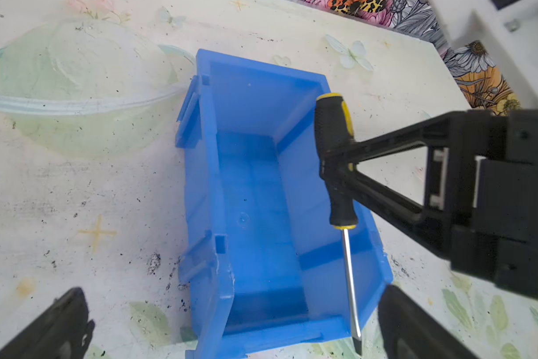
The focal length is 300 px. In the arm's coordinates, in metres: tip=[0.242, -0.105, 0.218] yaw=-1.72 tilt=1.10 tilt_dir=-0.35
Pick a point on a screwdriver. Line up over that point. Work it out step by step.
Screwdriver: pixel (332, 119)
Spot straight below the gripper: (143, 337)
Error right in the image ≈ 0.078 m
Error up in the image ≈ 0.107 m
Image right, in the arm's axes = (cos(yaw), sin(yaw)) = (cos(-1.72), sin(-1.72)) = (-0.149, -0.989)
Image up, in the arm's axes = (-sin(yaw), cos(yaw)) = (0.989, -0.149)
Move = error right × image right + error up × image up = 0.078 × (-0.149, -0.989) + 0.107 × (0.989, -0.149) = (0.094, -0.093) m
Target = tip + move = (0.242, -0.105) + (0.094, -0.093) = (0.336, -0.198) m
Length of the move = √(0.094² + (-0.093)²) = 0.132 m
Lined up before the move (within 0.02 m)? 0.132 ≥ 0.02, so no
